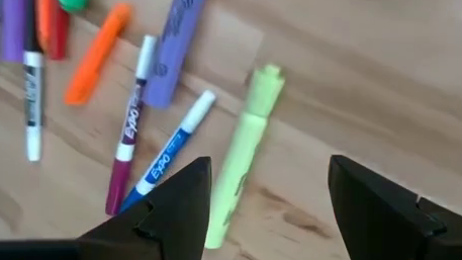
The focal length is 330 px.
Which way would you flick the blue-and-white marker at [168, 155], left or right from the camera's view, to shrink its gap to the light green marker at [243, 153]?
[a] left [b] right
Answer: [b] right
After a horizontal flip of the picture, would the blue-and-white marker at [168, 155] sit further to the right or left than the light green marker at [243, 153]?
[a] right [b] left
Answer: [a] right
